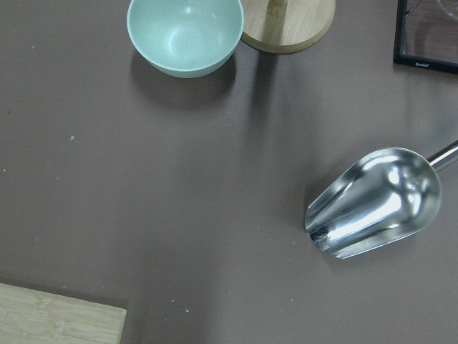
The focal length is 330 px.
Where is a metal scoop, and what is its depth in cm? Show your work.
Pixel: (385, 198)
Endpoints: (305, 225), (437, 177)
Span in pixels = sqrt((437 - 305)^2 + (225 - 177)^2) = 140 px
Actual span ≈ 14.8 cm
Depth = focal length * actual span / span in pixels = 330 * 14.8 / 140 = 34.9 cm
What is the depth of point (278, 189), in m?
0.397
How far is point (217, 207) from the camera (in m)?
0.393
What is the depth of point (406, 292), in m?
0.375
